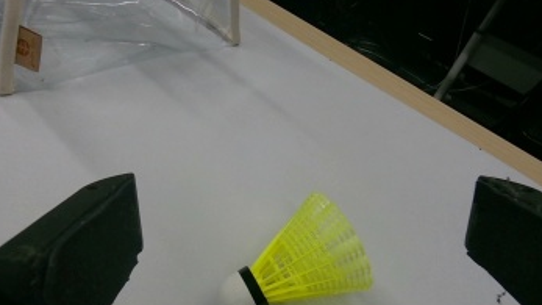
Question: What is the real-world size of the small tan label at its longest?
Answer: 2.9 cm

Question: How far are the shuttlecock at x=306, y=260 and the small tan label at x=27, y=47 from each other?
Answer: 27.1 cm

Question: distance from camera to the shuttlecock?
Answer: 17.9 cm

